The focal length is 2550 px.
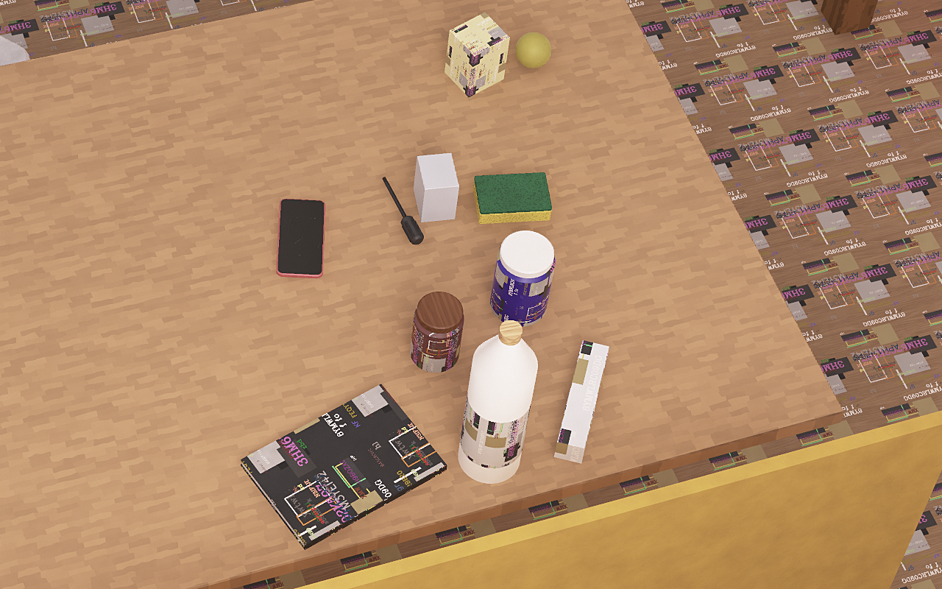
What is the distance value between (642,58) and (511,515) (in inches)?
38.34

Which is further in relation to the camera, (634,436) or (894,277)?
(894,277)

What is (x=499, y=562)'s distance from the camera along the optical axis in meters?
3.21

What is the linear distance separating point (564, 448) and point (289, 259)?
51.3cm

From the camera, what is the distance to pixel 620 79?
13.251 feet

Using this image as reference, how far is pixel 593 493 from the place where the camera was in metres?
4.67

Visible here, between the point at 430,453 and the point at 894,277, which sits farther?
the point at 894,277

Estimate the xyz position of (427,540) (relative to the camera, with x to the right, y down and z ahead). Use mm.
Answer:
(-77, 442, 4575)

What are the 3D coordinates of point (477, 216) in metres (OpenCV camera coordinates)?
(0.011, -0.118, 3.844)

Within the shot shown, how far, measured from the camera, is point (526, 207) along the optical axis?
383.1 centimetres

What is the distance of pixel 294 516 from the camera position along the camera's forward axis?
11.471 ft

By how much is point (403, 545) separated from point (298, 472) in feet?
3.46

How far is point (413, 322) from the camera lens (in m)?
3.62

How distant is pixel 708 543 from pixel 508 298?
51.3cm

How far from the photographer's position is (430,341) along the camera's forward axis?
360.9 cm

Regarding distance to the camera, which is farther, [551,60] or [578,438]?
[551,60]

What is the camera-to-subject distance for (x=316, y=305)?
3727mm

